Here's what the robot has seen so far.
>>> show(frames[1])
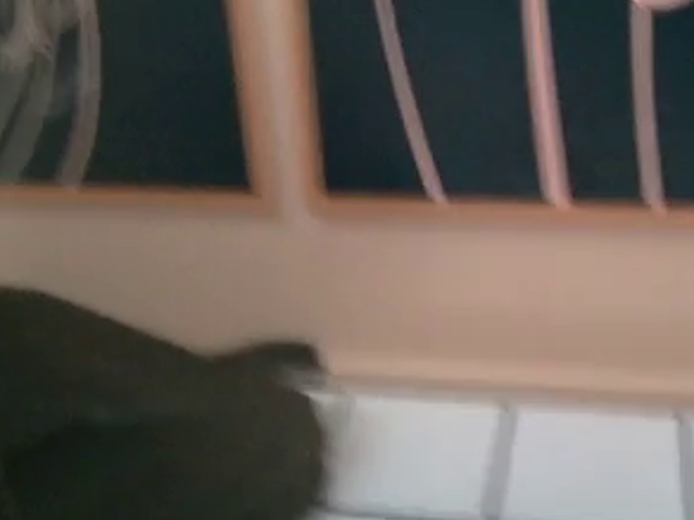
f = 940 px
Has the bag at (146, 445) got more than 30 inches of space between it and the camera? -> No.
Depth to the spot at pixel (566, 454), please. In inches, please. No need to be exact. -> From the viewpoint of this photo, the spot at pixel (566, 454) is 20 inches away.
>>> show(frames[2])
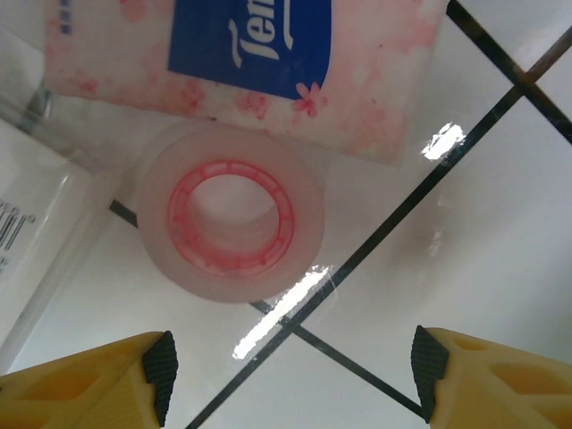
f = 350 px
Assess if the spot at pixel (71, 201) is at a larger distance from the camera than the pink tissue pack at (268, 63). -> Yes.
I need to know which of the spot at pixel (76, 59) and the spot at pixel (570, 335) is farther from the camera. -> Between the spot at pixel (76, 59) and the spot at pixel (570, 335), the more distant from the lens is the spot at pixel (570, 335).
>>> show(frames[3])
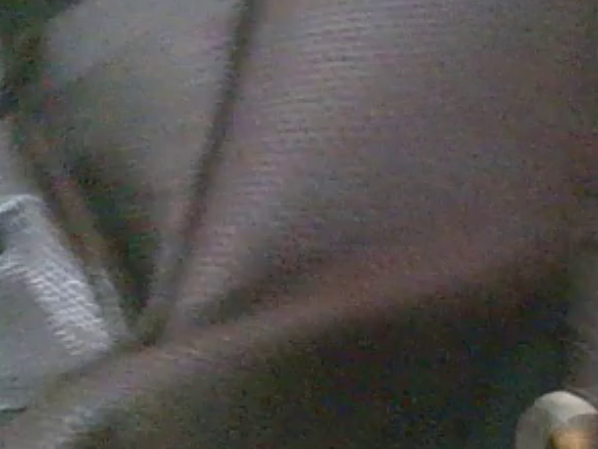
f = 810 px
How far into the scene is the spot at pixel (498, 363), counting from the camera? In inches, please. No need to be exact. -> In this image, the depth of the spot at pixel (498, 363) is roughly 4 inches.
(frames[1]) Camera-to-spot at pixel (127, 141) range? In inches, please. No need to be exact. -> The distance from the camera to the spot at pixel (127, 141) is 24 inches.
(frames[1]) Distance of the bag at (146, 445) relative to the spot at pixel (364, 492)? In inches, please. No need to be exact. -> A straight line from the spot at pixel (364, 492) to the bag at (146, 445) would be 5 inches long.
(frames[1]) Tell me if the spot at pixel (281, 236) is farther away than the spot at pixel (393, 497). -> Yes.
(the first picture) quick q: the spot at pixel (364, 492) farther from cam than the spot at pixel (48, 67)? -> No.
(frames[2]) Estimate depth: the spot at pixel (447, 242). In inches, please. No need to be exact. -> The z-distance from the camera to the spot at pixel (447, 242) is 4 inches.
